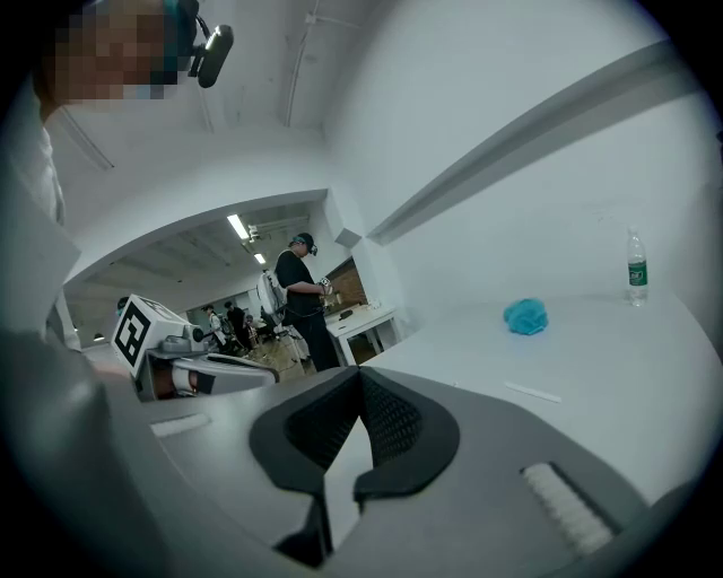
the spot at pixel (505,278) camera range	76 cm.
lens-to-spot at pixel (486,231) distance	79 cm.
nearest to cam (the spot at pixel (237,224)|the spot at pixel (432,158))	The spot at pixel (432,158).
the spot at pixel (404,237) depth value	140 cm.
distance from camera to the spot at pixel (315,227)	342 cm.
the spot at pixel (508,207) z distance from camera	64 cm.
